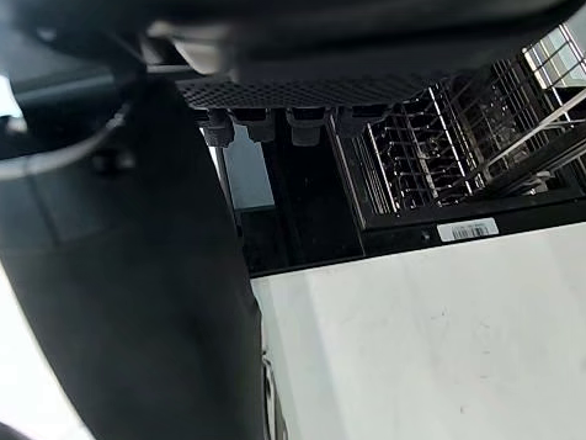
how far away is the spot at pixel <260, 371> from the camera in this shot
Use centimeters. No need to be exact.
8 centimeters.
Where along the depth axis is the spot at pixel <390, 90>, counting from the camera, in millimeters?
75 millimeters.
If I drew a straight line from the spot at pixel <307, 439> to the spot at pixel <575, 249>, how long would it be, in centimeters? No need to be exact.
29 centimeters.
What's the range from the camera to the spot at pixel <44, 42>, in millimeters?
48 millimeters.
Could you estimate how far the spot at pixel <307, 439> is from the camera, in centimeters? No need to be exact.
23 centimeters.
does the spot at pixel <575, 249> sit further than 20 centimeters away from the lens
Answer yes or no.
Yes.
